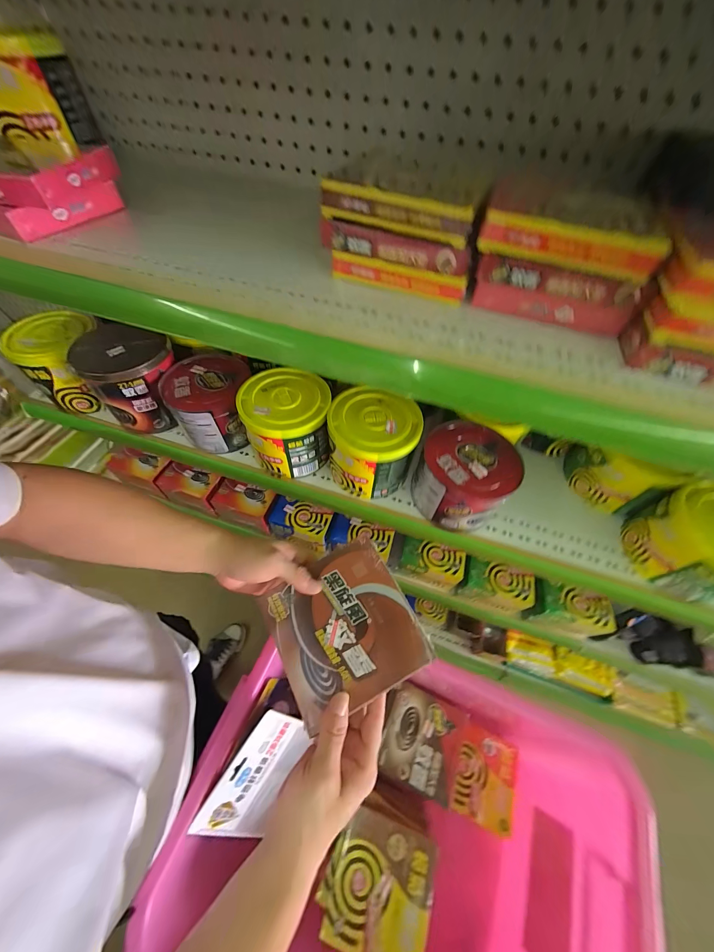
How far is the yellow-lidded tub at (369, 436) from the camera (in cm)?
48.2
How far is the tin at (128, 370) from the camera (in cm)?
51.9
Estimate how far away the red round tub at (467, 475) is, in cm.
46.7
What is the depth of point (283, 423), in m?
0.443
